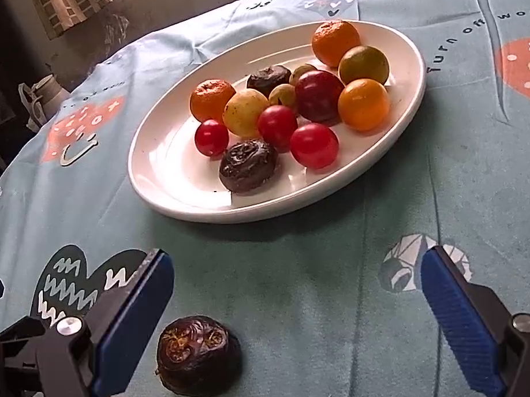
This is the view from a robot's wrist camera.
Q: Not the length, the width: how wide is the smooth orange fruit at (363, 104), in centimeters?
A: 3.3cm.
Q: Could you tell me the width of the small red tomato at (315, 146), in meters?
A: 0.030m.
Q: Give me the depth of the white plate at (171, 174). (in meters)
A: 0.280m.
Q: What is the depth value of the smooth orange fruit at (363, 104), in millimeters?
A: 231mm.
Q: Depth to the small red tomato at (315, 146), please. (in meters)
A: 0.223m.
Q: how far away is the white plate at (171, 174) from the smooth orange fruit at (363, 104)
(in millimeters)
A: 164mm.
